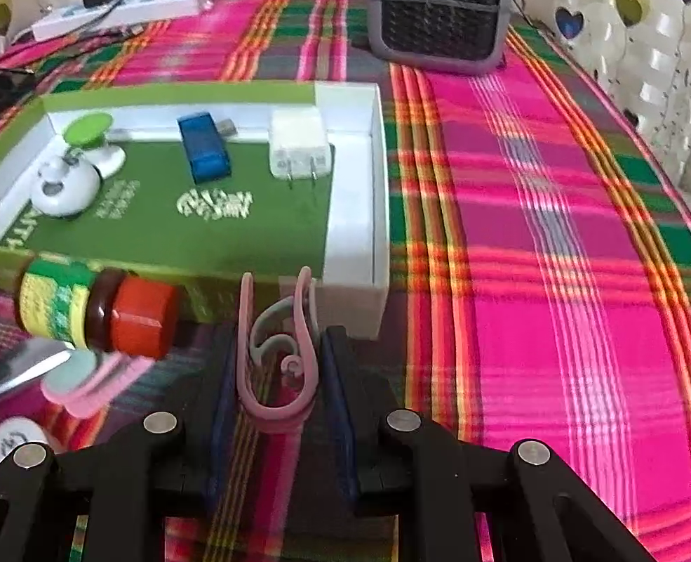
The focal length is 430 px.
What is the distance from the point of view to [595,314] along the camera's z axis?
0.18 m

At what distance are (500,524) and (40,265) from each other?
150mm

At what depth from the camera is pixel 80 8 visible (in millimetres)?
418

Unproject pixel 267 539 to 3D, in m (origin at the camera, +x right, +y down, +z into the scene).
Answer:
(-0.022, 0.087, 0.124)

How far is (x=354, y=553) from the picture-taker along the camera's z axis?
123 mm

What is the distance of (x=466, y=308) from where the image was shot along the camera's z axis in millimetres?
184

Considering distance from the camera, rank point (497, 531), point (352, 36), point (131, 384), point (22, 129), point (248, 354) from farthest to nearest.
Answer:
1. point (352, 36)
2. point (22, 129)
3. point (131, 384)
4. point (248, 354)
5. point (497, 531)

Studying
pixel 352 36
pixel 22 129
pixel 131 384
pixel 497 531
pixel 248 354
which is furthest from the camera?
pixel 352 36

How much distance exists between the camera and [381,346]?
0.17 meters

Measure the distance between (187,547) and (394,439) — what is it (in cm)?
9.3

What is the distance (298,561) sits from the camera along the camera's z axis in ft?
0.39

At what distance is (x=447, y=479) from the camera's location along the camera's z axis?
0.225 feet

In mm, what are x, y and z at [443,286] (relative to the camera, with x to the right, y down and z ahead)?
(44, 3, 191)

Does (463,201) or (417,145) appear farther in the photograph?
(417,145)

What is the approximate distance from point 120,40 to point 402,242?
0.40 metres

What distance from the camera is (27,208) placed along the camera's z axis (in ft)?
0.68

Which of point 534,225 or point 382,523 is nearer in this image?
point 382,523

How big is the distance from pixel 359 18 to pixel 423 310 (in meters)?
0.37

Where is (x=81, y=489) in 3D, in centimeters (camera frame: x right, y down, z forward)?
(-4.5, 4.0, 6.1)

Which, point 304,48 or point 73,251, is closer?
point 73,251

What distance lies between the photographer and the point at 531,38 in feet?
1.37

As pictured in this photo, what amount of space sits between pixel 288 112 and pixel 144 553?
0.23m

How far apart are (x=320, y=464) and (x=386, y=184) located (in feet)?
0.37
